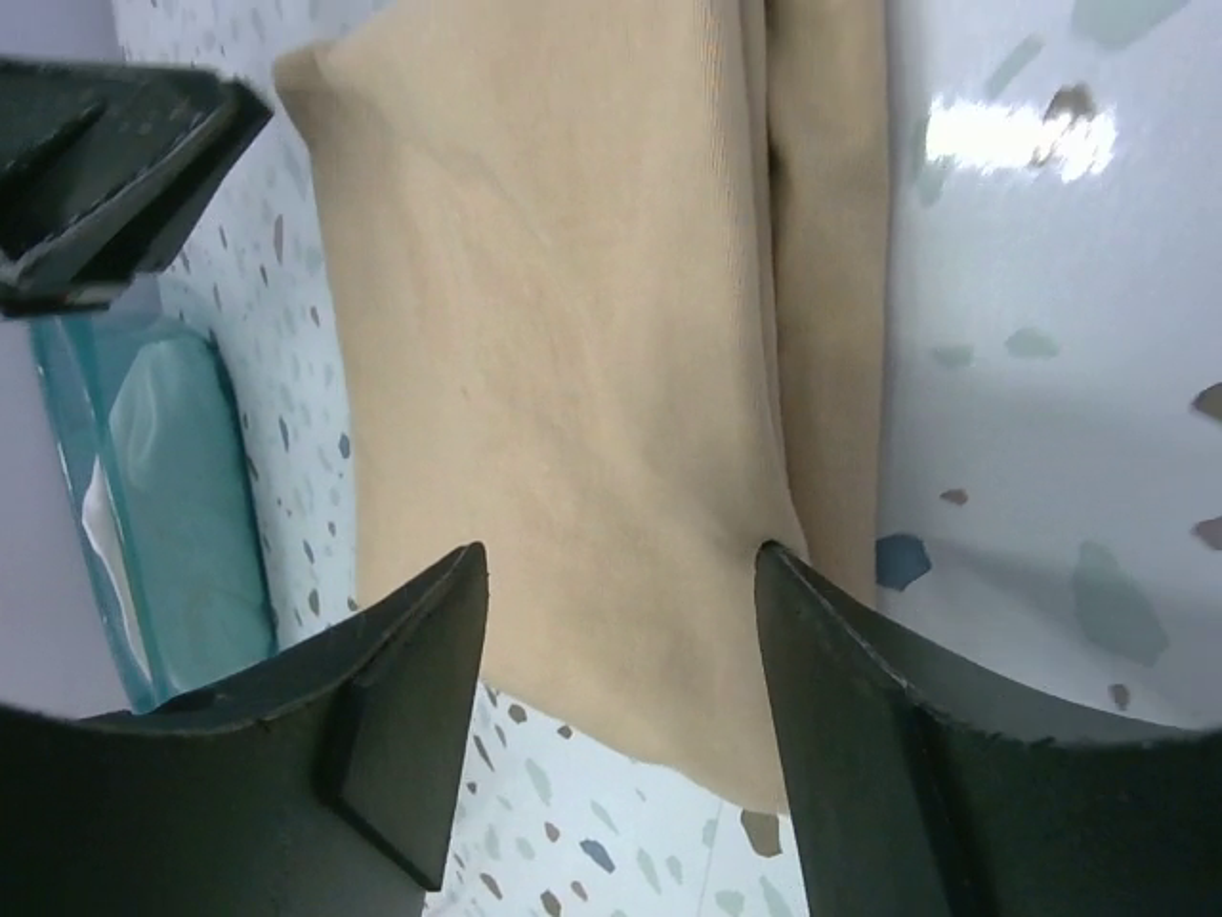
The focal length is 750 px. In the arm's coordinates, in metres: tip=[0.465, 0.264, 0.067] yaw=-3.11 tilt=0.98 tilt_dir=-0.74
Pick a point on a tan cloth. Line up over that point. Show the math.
Tan cloth: at (541, 170)
Where the gripper would land: (725, 524)
Error right in the picture ≈ -0.054 m
Error up in the picture ≈ 0.080 m
Picture right, in the arm's axes = (cos(yaw), sin(yaw)) = (cos(-3.11), sin(-3.11)) = (-1.000, -0.032)
Picture up, in the arm's axes = (-sin(yaw), cos(yaw)) = (0.032, -1.000)
Move = error right · picture right + error up · picture up = -0.054 · (-1.000, -0.032) + 0.080 · (0.032, -1.000) = (0.057, -0.078) m
Goal = tip + move = (0.465, 0.264) + (0.057, -0.078) = (0.522, 0.186) m
Distance to move = √(0.057² + (-0.078)²) = 0.097 m
Lined up already (within 0.02 m)? 0.097 ≥ 0.02, so no
